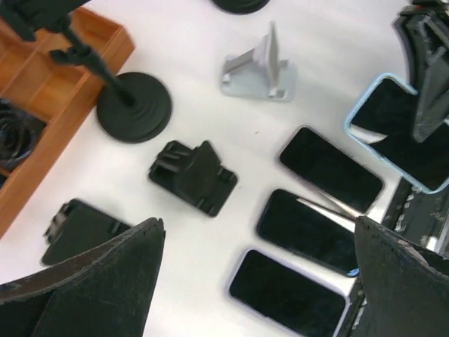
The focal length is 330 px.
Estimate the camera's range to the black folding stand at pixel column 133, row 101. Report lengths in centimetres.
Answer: 46.7 cm
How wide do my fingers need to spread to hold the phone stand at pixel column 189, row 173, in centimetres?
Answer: 7.0 cm
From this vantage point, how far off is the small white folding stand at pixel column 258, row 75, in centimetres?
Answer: 46.6 cm
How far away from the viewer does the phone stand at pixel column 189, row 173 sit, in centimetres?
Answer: 37.0 cm
